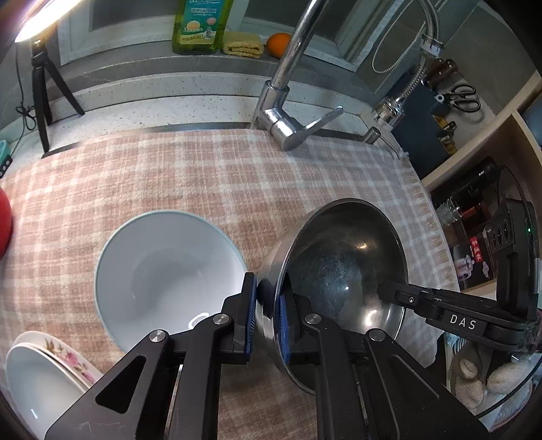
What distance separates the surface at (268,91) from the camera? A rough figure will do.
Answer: 24 centimetres
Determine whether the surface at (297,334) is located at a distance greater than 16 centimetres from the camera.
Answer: no
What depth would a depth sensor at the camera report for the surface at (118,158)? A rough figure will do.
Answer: 20 centimetres
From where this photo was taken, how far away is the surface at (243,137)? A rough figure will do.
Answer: 27 centimetres
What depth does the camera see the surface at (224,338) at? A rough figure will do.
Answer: 7 centimetres
